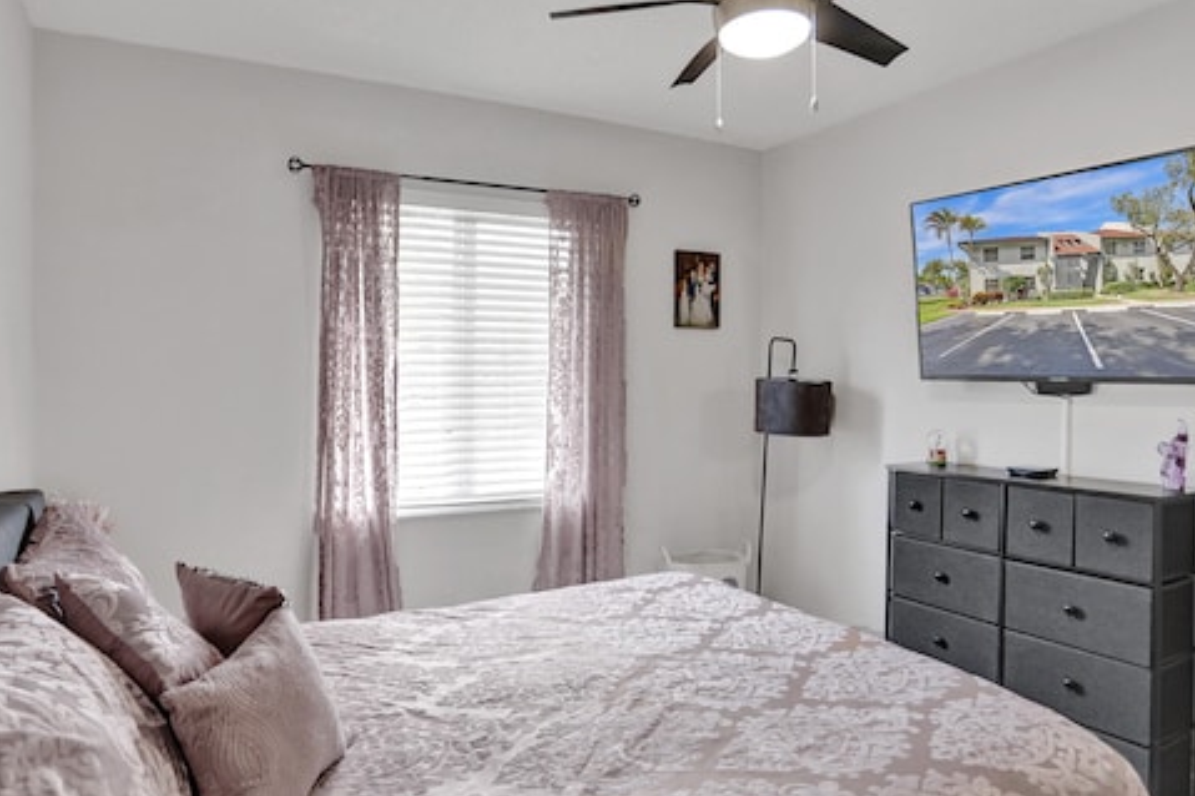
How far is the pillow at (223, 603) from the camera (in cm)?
172.7
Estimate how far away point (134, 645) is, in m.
1.39
